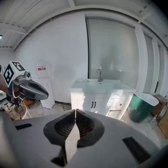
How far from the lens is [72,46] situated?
85.1 centimetres

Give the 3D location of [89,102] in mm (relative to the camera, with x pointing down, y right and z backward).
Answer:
(271, 82, -693)

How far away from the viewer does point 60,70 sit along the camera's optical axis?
1020 millimetres

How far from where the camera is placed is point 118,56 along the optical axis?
3.223 feet

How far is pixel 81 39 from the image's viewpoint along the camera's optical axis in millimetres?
801

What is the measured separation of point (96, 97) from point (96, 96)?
0.83 inches

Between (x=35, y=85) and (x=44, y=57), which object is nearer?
(x=35, y=85)

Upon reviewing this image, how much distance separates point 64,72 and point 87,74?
20.32 inches

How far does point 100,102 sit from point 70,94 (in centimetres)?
78.5

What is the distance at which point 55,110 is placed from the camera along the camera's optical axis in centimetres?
108.6

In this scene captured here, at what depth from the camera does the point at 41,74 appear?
89.2cm

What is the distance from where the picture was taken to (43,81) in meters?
0.89

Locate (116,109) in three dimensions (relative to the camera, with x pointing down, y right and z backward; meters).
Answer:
(0.410, 0.529, -0.699)

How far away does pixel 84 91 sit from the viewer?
609 millimetres

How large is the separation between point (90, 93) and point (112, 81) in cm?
66.5

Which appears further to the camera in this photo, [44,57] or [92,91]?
[44,57]
